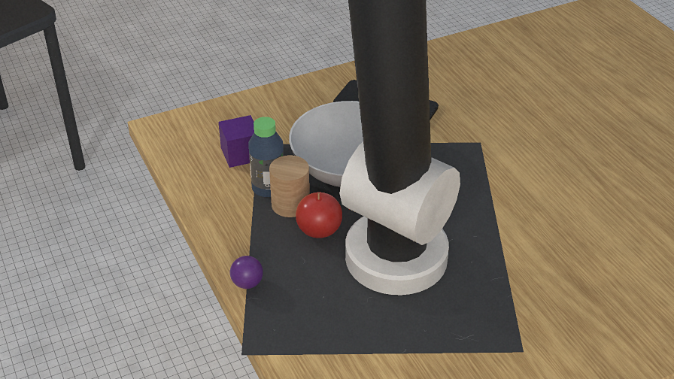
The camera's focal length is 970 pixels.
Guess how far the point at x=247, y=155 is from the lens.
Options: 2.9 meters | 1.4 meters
1.4 meters
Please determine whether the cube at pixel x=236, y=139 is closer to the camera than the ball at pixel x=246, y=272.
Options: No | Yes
No
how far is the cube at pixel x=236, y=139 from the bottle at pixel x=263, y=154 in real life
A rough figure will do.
0.1 meters
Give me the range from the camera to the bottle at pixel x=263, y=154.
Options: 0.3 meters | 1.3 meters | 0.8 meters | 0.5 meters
1.3 meters
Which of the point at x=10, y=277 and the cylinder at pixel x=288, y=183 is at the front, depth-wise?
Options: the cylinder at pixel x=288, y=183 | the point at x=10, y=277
the cylinder at pixel x=288, y=183
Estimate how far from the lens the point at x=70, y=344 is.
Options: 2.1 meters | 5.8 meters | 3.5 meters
2.1 meters
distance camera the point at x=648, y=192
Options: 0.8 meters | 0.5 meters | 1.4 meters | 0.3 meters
1.4 meters
